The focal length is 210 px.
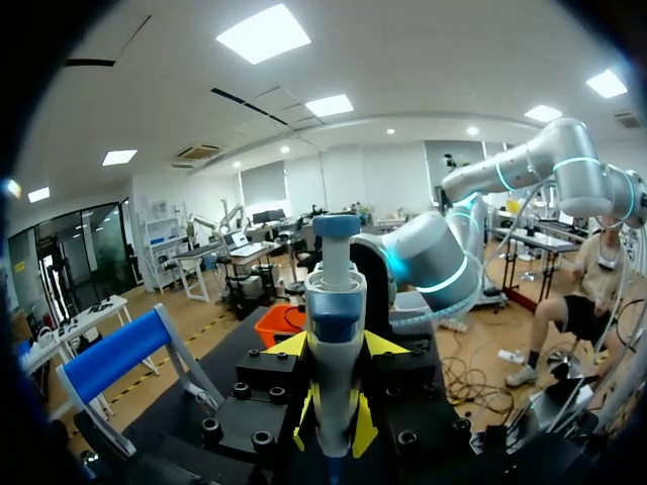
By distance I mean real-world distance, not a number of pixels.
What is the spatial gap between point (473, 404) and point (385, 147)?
5.23 meters

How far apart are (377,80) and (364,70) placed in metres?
0.31

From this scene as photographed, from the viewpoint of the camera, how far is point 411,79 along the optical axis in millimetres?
1827

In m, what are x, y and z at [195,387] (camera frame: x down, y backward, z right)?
(0.356, -0.394, -0.364)

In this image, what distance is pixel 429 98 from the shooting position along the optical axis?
7.561 feet

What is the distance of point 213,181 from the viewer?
202.15 inches

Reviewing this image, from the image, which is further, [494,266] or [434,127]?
[434,127]

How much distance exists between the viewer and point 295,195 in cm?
556.6

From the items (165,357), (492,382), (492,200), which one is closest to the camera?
(492,382)

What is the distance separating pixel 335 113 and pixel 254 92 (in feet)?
4.97

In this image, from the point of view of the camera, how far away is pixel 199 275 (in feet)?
9.02

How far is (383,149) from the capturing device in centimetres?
471.8

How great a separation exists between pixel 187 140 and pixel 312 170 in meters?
3.30

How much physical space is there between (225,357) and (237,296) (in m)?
2.14

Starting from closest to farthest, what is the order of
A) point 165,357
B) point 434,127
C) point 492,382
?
point 492,382 → point 165,357 → point 434,127

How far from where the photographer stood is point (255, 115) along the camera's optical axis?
2.51 m

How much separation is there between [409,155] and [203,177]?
17.718 feet

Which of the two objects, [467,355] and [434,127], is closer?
[467,355]

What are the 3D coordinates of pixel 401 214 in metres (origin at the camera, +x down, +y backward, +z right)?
(-0.683, -3.679, 1.221)

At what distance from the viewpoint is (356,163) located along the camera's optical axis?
4.88m

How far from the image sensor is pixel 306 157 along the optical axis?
17.112 ft

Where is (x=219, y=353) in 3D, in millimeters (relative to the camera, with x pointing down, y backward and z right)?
(324, -567, -367)
